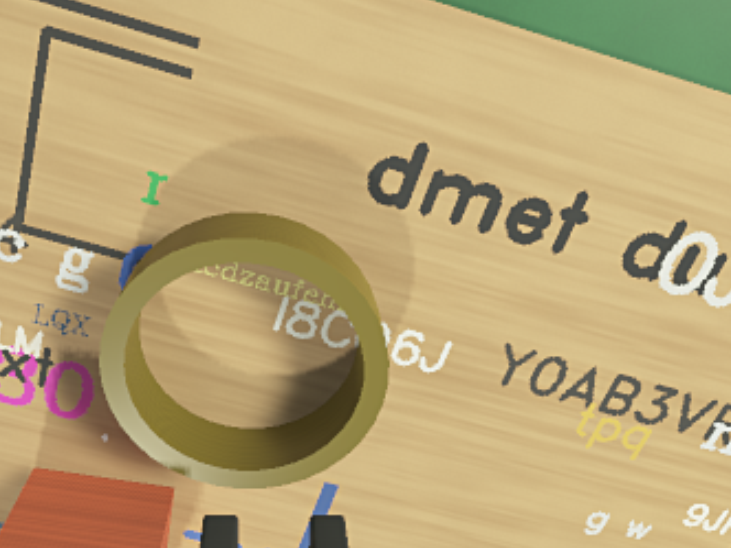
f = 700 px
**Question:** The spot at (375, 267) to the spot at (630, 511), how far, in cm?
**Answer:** The real-world distance between the spot at (375, 267) and the spot at (630, 511) is approximately 14.4 centimeters.

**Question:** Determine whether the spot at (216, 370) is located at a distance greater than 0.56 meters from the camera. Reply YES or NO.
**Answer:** NO.

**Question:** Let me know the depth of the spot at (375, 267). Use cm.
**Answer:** The z-distance from the camera to the spot at (375, 267) is 23.2 centimeters.

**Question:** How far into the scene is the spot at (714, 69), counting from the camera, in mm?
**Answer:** From where the picture was taken, the spot at (714, 69) is about 219 millimeters away.

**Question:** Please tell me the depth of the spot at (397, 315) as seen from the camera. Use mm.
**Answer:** The spot at (397, 315) sits 240 millimeters from the camera.

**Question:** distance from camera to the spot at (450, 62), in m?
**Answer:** The distance between the lens and the spot at (450, 62) is 0.209 meters.

